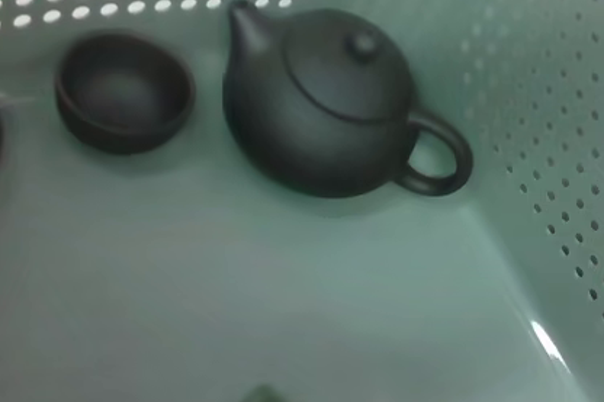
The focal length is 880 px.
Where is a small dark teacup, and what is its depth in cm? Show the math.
Position in the image: (127, 90)
Edges: (60, 64), (184, 125)
Size in pixels = √((184 − 60)² + (125 − 64)²) = 138 px
Physical size ≈ 4.9 cm
Distance from the camera = focal length × physical size ÷ size in pixels = 880 × 4.9 ÷ 138 = 31.2 cm
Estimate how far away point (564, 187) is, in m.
0.347
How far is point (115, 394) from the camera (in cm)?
28.0
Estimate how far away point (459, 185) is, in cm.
38.0
